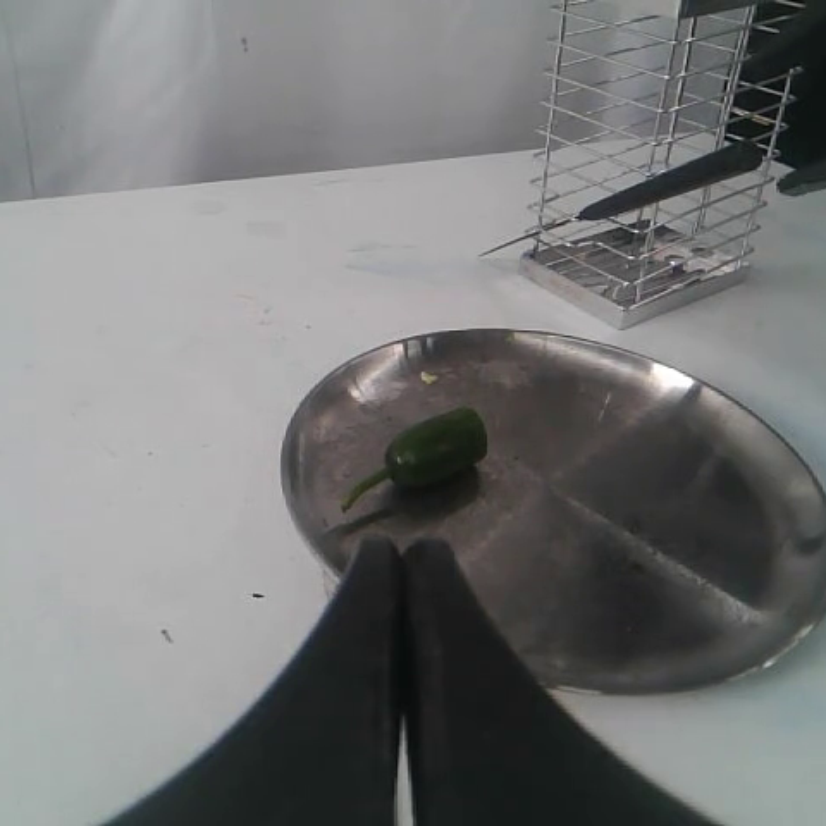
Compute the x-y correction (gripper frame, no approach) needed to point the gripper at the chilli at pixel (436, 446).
0.019 m to the right and 0.097 m down
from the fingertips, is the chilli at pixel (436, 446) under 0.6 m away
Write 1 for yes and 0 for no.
1
